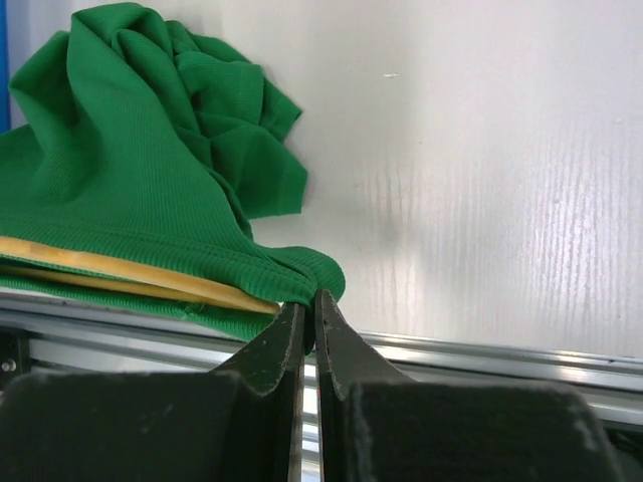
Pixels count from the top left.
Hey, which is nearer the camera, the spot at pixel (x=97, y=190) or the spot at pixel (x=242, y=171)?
Should be the spot at pixel (x=97, y=190).
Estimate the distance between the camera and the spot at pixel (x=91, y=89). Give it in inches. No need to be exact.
Maybe 9 inches.
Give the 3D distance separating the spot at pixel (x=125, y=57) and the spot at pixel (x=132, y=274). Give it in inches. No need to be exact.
approx 7 inches
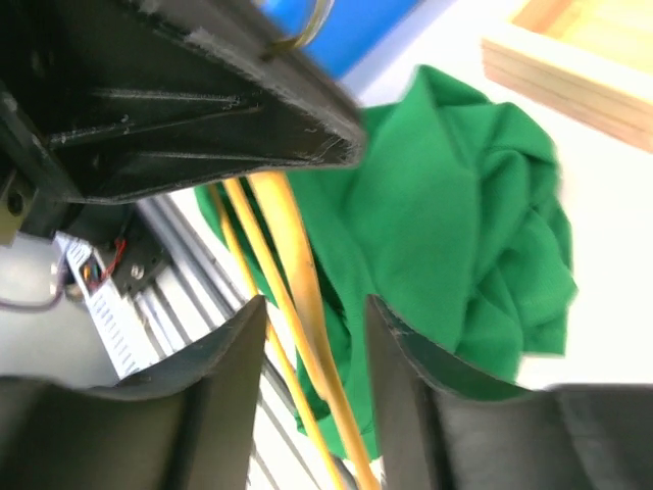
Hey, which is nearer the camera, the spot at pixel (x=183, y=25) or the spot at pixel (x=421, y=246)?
Should be the spot at pixel (x=183, y=25).
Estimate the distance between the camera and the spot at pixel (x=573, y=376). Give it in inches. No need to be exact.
Maybe 10 inches.
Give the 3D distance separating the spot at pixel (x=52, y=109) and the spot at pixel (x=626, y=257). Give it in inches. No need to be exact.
approx 12 inches
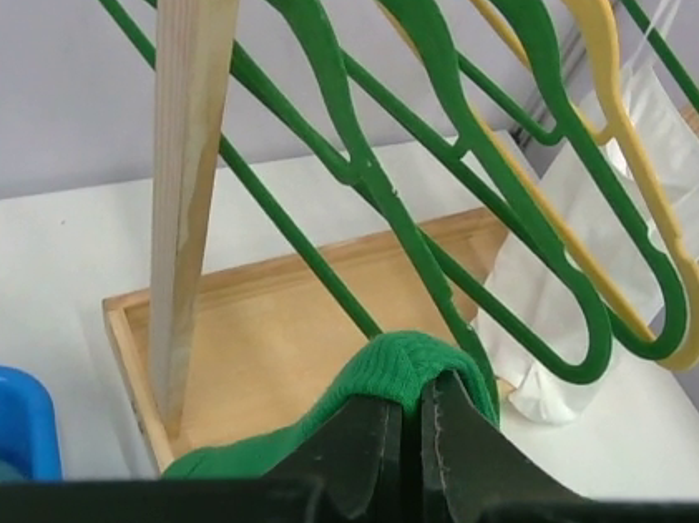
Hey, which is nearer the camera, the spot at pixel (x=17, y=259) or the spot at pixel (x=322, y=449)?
Should be the spot at pixel (x=322, y=449).
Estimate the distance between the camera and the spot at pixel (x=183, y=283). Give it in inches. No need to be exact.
Maybe 16 inches.
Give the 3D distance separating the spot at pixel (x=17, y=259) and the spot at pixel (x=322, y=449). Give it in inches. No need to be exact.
approx 28 inches
